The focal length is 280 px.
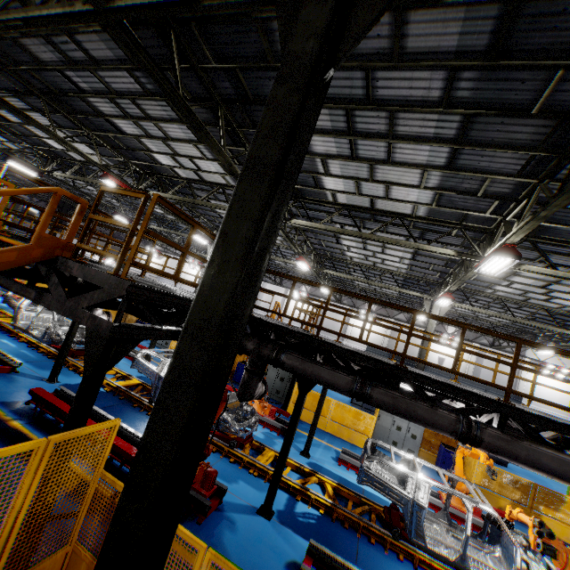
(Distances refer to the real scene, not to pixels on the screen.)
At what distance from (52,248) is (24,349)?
395 inches

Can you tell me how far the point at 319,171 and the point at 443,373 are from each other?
58.0ft

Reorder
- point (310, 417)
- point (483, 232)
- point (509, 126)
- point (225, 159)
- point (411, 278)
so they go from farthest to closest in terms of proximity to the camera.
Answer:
1. point (411, 278)
2. point (310, 417)
3. point (483, 232)
4. point (225, 159)
5. point (509, 126)

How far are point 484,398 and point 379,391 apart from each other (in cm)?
209

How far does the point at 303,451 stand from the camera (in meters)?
10.2

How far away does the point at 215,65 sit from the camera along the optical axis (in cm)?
620

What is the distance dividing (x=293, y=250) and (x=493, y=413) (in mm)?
15682

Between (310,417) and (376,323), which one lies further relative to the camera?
(310,417)

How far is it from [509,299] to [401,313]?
15.8 metres

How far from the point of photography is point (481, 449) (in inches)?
207

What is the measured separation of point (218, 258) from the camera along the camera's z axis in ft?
8.66

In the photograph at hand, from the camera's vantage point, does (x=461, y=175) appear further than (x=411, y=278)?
No

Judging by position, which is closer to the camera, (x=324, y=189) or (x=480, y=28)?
(x=480, y=28)

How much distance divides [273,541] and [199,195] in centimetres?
1443

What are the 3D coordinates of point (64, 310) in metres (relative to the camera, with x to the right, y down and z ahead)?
(-3.28, 0.38, 4.25)

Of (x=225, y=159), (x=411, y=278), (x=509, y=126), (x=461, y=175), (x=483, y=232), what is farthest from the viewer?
(x=411, y=278)

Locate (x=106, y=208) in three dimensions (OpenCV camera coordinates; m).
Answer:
(-17.80, -7.59, 28.41)

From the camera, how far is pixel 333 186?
9.75 m

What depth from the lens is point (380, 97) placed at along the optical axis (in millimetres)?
5719

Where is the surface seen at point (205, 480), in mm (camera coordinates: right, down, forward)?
(-1713, 4201, 6125)

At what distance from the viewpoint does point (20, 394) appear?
8062mm

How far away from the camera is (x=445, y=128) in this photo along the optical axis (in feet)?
19.5

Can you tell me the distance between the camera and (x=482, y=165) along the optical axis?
659cm
